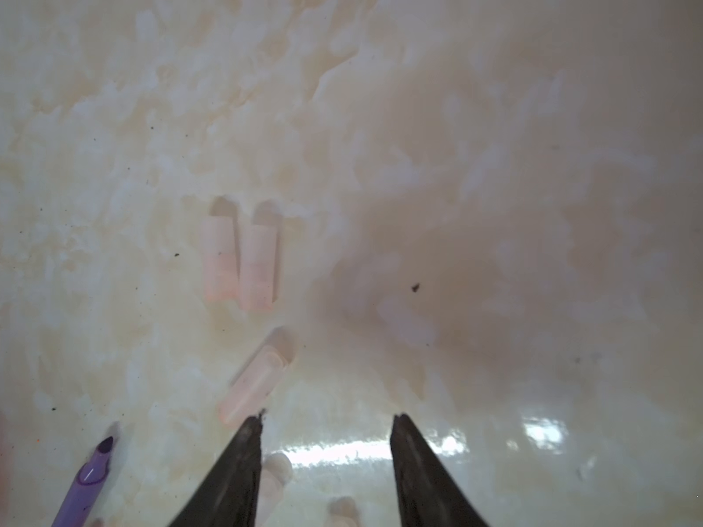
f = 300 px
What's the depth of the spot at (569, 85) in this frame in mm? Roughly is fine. 113 millimetres
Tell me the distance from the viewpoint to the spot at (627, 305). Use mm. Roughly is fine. 113 millimetres
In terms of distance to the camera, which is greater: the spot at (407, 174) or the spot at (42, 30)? The spot at (42, 30)
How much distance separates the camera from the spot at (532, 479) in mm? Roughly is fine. 121 millimetres
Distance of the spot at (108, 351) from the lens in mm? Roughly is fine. 157 millimetres
